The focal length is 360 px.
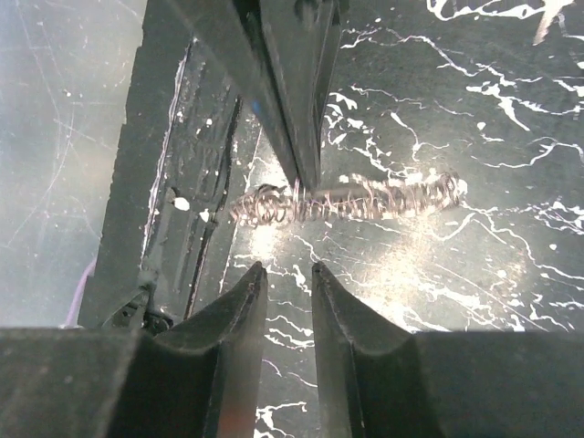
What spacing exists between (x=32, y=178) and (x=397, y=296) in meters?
0.430

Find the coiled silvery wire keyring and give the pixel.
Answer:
[365, 202]

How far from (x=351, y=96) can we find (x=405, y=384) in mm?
328

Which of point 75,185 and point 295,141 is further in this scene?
point 75,185

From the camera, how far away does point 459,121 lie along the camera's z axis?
1.051 ft

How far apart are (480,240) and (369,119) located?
0.153 meters

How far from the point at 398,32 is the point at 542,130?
0.153 metres

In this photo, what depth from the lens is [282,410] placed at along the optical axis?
386mm

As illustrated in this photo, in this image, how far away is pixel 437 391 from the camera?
33 millimetres

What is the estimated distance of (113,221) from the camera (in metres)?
0.398

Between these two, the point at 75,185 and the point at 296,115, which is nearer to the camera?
the point at 296,115

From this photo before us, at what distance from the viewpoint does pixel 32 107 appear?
0.403 meters

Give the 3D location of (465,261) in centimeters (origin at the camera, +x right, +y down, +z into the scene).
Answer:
(16.2, 3.6, 33.3)

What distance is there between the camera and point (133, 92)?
0.376 metres

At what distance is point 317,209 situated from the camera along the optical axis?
6.96 inches

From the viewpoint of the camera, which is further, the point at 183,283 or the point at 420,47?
the point at 183,283

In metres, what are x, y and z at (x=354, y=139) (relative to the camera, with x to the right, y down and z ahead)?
(0.059, -0.079, 0.340)

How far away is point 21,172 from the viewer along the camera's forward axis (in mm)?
416
